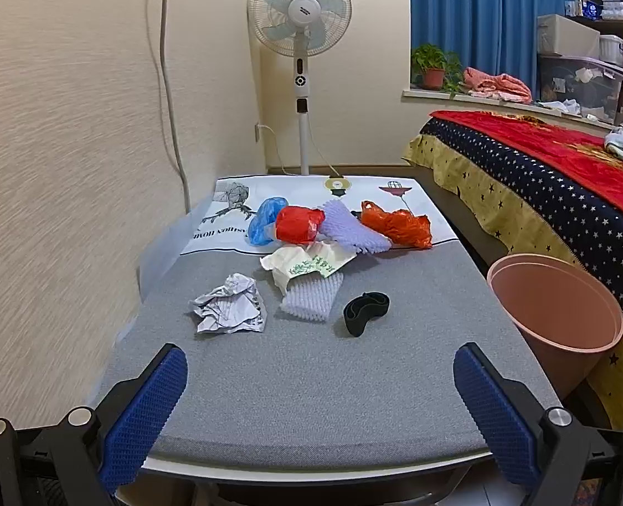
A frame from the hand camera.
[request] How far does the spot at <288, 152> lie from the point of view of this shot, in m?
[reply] about 1.77 m
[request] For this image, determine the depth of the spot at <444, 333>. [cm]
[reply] about 36 cm
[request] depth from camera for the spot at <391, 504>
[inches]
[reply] about 17 in
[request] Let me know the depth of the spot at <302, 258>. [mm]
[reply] about 456 mm
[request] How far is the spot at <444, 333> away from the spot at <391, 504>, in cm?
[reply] about 32 cm
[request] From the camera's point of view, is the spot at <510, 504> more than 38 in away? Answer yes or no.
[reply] no
